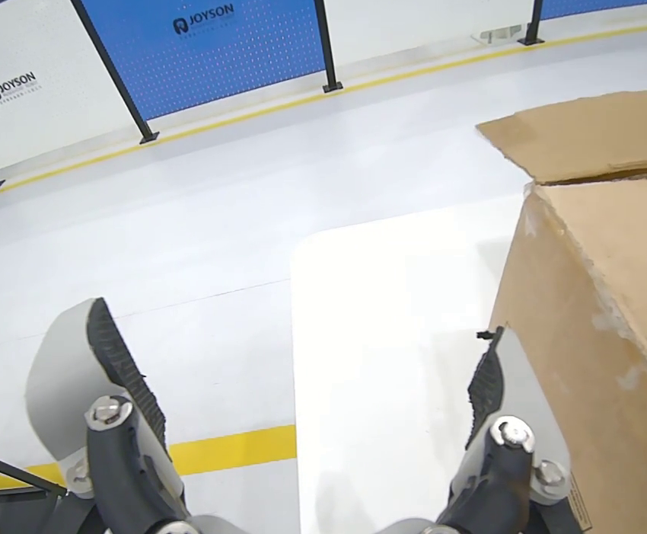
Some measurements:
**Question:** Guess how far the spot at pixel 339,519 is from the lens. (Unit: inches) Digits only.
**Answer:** 9.7

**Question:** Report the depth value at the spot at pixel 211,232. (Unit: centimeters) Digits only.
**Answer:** 174.2

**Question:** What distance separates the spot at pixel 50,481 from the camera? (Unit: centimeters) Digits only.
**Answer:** 93.3

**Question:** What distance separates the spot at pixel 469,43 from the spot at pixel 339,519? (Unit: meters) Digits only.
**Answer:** 3.263

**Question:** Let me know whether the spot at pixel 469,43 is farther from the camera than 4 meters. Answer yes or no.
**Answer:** No.

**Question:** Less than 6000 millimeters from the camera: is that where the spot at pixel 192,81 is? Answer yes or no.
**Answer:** Yes.

